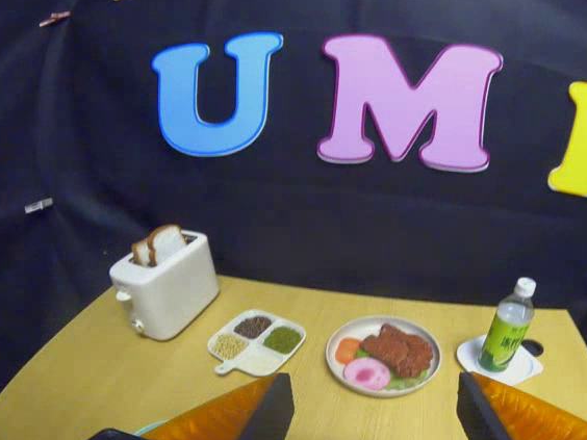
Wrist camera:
Operator: what depth is the green bottle seen at column 506, row 330 at
Answer in centimeters. Digits only.
Robot: 40.4
Operator: Roughly how far is the spot at pixel column 518, row 108 from the white toaster seen at column 166, row 284 in the actual scene? Answer in centimeters. Digits only.
Robot: 80.0
Operator: How long would a straight line from the spot at pixel column 585, row 410 to the green bottle seen at column 506, row 330 be? Answer in centimeters. Digits only.
Robot: 22.9
Operator: Could you estimate how far the white toaster seen at column 166, row 284 is from the camera? Answer in centimeters. Digits only.
Robot: 62.0
Operator: How much greater is the camera distance to the spot at pixel column 481, row 273 than to the spot at pixel column 585, row 410? Answer in centimeters. Digits only.
Robot: 41.3
Operator: Camera distance of the spot at pixel column 518, row 108? Answer in centimeters. Digits only.
Robot: 54.6
